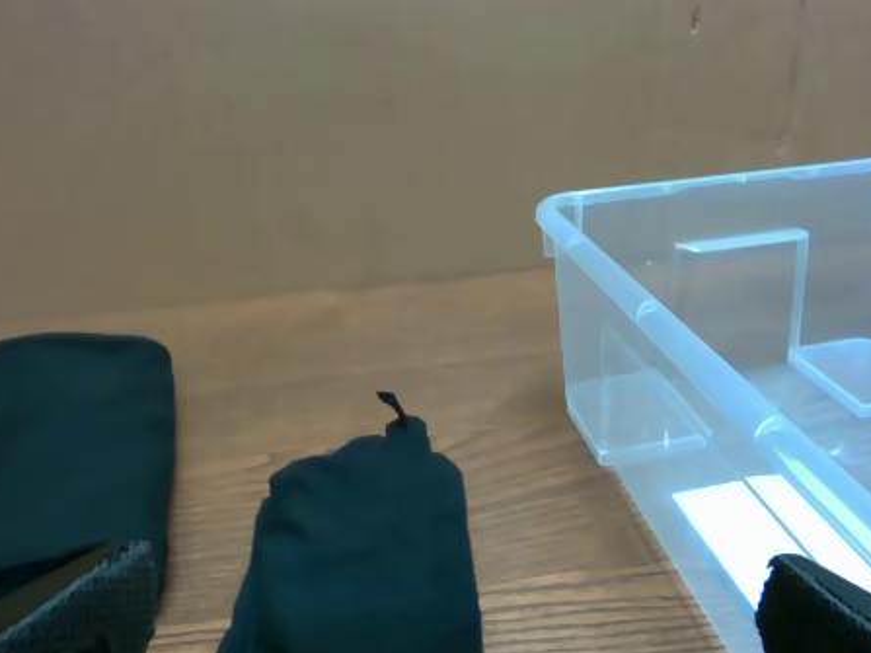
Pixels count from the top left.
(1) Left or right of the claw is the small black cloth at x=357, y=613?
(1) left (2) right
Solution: 1
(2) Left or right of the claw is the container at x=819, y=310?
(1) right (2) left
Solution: 1
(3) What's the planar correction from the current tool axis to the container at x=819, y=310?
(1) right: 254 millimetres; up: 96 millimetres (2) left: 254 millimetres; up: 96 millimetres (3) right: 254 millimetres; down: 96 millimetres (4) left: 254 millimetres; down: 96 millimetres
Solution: 3
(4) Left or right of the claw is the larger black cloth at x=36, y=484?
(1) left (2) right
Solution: 1
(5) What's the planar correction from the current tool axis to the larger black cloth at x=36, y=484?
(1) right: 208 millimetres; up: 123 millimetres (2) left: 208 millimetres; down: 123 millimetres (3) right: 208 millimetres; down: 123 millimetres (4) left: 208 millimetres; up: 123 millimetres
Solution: 2
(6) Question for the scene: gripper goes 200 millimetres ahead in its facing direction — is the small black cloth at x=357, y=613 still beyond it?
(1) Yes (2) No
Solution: 2
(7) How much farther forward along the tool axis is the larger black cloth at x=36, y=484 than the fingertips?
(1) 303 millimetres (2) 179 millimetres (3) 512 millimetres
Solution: 2
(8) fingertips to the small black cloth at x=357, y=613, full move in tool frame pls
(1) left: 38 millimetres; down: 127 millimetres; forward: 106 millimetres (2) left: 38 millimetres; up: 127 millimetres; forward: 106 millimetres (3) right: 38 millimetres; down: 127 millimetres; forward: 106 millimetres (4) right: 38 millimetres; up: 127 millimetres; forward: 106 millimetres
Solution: 1
